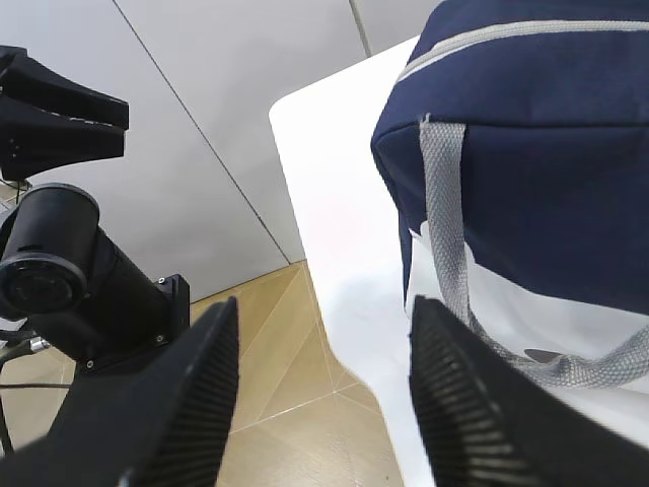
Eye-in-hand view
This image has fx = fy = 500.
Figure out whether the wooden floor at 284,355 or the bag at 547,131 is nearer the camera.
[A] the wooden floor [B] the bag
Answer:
B
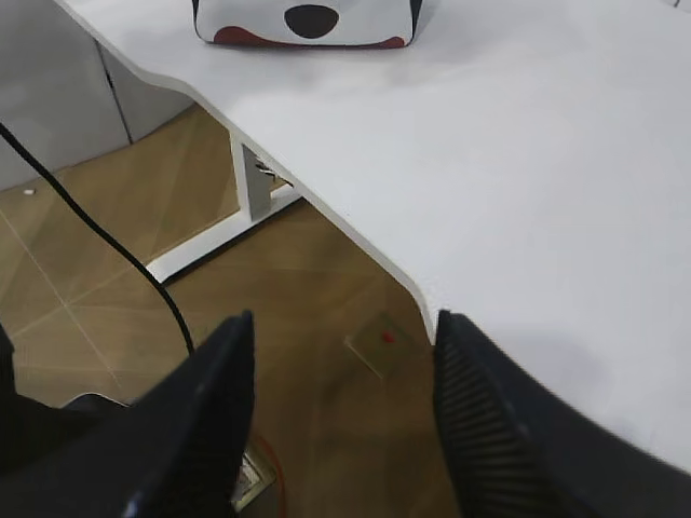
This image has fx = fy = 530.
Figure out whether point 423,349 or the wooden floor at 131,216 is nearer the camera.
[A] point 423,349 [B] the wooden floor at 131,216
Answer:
A
